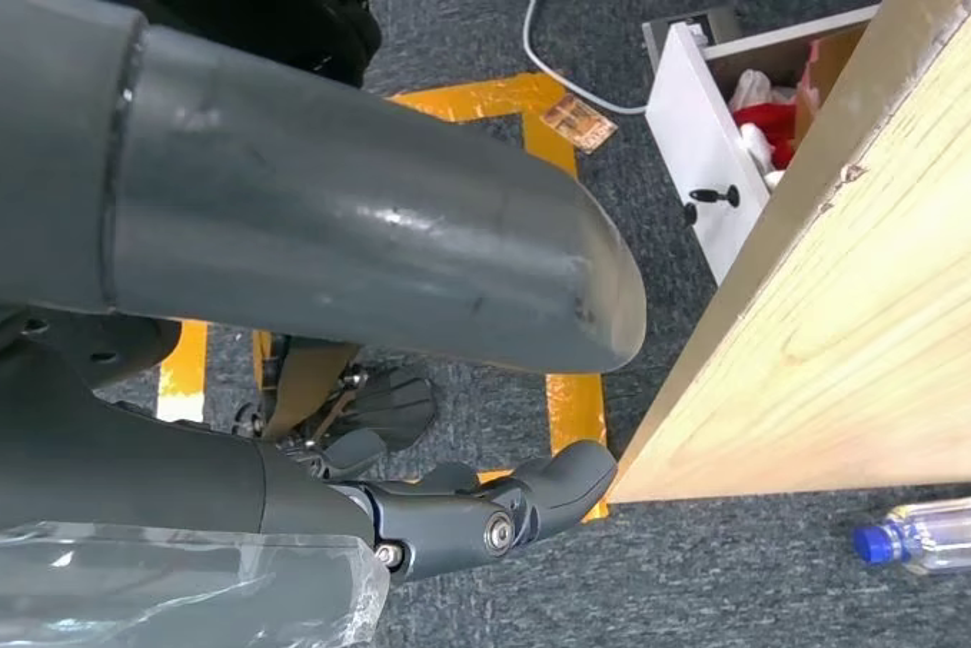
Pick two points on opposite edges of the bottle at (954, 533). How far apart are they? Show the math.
Real size ≈ 5.6 cm
Endpoints: (951, 500), (958, 570)
Size in the image = √((958 - 951)² + (570 - 500)²) = 70 px
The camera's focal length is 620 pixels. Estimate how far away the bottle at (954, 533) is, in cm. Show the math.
Distance = focal length × real size / size in the image = 620 × 5.6 / 70 = 49.6 cm
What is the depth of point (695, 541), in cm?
57.2
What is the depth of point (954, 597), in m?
0.524
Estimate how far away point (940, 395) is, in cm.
23.6
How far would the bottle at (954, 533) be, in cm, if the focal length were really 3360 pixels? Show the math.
Distance = focal length × real size / size in the image = 3360 × 5.6 / 70 = 268.8 cm
